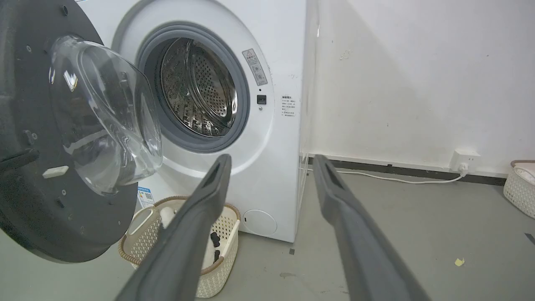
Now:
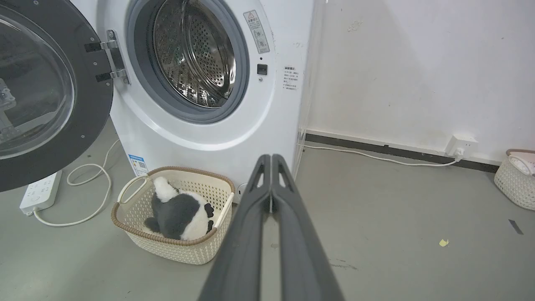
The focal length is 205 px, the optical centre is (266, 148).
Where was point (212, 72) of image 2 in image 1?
[215, 104]
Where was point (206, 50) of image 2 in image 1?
[209, 84]
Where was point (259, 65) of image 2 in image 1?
[258, 96]
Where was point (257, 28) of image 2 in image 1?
[255, 64]
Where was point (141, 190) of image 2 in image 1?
[147, 221]
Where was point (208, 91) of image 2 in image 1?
[212, 121]
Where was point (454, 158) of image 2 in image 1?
[460, 173]
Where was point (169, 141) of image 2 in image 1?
[175, 171]
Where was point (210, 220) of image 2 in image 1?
[217, 249]
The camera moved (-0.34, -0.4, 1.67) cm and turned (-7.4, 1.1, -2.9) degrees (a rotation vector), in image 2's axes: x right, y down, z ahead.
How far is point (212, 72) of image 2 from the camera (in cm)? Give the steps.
In image 1: (215, 104)
Lens distortion: small
Without the rotation = (215, 104) rotated by (7.4, -1.1, 2.9) degrees = (212, 72)
Shift in x = 212 − 212 = 0 px, too small to triangulate
Estimated depth ≈ 87.0 cm
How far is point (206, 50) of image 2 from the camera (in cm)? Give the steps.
In image 1: (209, 84)
Lens distortion: small
Without the rotation = (209, 84) rotated by (7.4, -1.1, 2.9) degrees = (206, 50)
Shift in x = 206 − 206 = 0 px, too small to triangulate
Estimated depth ≈ 83.1 cm
